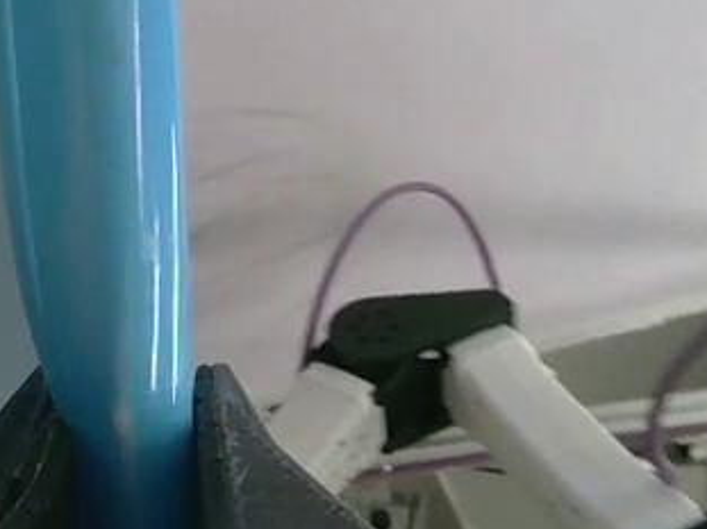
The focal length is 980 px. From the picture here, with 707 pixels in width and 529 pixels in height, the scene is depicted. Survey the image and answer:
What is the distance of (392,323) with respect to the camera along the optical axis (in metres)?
0.67

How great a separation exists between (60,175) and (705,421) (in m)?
0.96

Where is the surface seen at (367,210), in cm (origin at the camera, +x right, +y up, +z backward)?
(0.7, 4.3, -77.0)

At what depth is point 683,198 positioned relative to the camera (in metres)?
0.90

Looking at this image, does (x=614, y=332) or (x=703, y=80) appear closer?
(x=703, y=80)

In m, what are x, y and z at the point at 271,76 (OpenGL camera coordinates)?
(-0.058, 0.130, -0.669)

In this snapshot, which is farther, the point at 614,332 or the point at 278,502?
the point at 614,332

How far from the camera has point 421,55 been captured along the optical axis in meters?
0.69

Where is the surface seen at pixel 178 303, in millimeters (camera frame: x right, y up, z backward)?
(-20, -4, -110)

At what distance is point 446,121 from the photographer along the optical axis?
74.1 cm

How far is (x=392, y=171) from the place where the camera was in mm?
759

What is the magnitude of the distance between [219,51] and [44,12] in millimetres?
565

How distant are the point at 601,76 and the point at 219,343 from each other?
0.38 meters

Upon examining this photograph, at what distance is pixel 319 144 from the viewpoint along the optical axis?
0.72 meters

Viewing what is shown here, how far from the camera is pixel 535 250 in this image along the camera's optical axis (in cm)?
89.1

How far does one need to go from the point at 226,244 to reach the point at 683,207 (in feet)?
1.35

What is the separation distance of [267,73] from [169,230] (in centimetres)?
57.4

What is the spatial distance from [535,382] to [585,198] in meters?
0.27

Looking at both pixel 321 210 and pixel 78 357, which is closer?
pixel 78 357

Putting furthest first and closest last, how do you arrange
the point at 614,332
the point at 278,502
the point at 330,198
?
1. the point at 614,332
2. the point at 330,198
3. the point at 278,502

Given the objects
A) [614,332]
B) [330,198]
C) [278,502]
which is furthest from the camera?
[614,332]

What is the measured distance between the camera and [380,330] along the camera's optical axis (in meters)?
0.67

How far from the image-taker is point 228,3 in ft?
2.04
